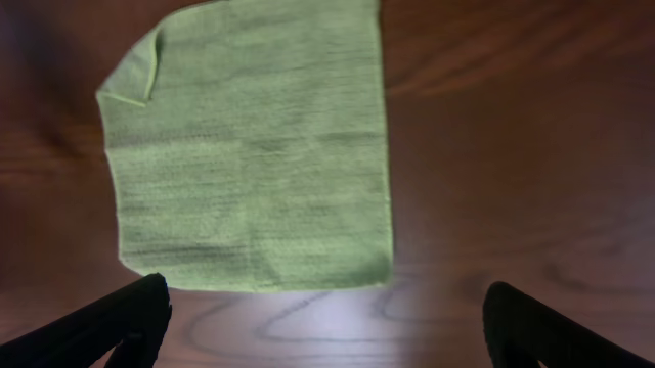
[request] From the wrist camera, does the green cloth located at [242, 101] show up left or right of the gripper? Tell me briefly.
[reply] Left, judging by the image.
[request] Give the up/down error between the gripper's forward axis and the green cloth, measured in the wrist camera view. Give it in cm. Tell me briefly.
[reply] 0.7 centimetres up in the wrist view.
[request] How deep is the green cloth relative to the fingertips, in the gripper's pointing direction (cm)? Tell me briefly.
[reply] Around 26.6 centimetres forward.
